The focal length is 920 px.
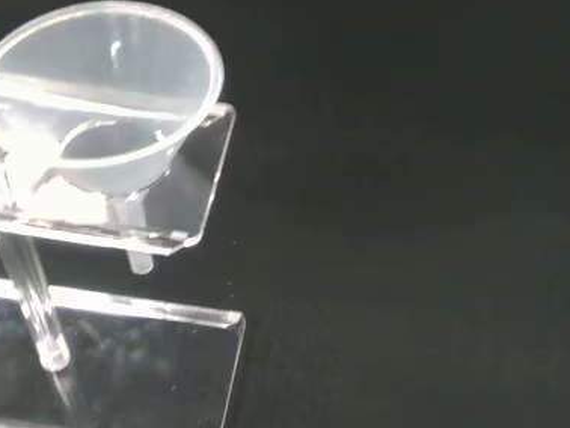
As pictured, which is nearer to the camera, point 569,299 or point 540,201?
point 569,299

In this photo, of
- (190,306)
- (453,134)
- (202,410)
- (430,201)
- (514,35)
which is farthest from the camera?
(514,35)

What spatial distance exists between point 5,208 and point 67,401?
17.2 centimetres

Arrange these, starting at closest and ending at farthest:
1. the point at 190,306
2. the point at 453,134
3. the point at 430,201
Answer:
the point at 190,306 < the point at 430,201 < the point at 453,134

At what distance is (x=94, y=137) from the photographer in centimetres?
36.8

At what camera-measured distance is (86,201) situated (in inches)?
13.96

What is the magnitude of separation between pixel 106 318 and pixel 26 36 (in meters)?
0.211

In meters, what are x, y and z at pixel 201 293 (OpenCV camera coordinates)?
(-0.050, 0.047, 0.541)

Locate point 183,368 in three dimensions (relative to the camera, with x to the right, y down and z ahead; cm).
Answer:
(-5.6, 8.6, 50.5)

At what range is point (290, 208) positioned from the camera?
1.920 feet

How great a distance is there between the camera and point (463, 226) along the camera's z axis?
57.6 centimetres

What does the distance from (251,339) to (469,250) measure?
0.481 feet

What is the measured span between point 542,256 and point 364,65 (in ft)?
0.658

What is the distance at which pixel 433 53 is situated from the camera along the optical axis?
2.245 ft

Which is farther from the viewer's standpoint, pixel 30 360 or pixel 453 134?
pixel 453 134

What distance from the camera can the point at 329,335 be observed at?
52.3 centimetres

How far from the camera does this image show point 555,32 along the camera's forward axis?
700mm

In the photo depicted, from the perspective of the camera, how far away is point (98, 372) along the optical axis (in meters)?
0.503

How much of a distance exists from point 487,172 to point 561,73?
0.379ft

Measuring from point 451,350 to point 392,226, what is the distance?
9.4cm

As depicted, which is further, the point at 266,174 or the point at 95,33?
the point at 266,174

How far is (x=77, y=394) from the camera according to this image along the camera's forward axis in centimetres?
49.5

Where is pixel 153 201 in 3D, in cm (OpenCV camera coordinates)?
(-5.1, -0.5, 35.4)
